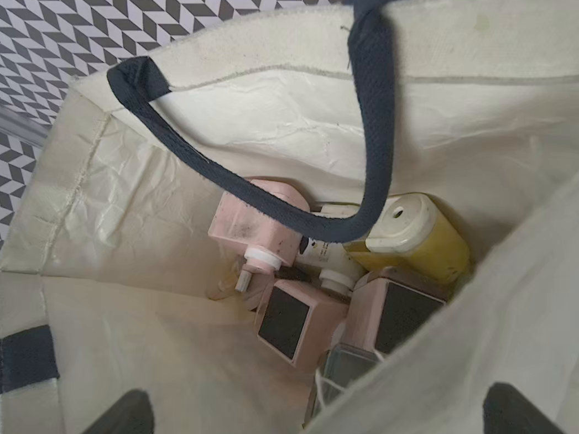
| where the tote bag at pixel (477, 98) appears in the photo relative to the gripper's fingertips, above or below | above |
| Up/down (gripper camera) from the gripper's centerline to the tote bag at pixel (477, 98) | up |
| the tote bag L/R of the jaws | right |
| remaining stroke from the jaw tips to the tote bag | 7.9 centimetres |
